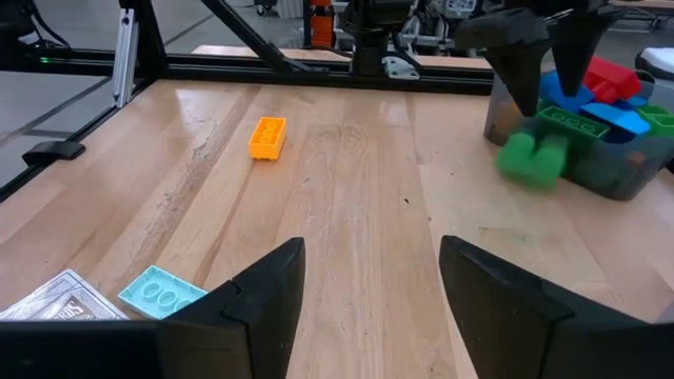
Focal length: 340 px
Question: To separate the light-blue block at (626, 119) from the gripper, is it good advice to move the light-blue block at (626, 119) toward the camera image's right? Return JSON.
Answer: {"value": "yes"}

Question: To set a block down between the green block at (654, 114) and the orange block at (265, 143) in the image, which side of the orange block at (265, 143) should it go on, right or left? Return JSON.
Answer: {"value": "right"}

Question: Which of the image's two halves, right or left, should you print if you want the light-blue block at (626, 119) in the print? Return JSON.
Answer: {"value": "right"}

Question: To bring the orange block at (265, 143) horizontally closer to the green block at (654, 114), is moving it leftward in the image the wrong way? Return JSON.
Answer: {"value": "yes"}

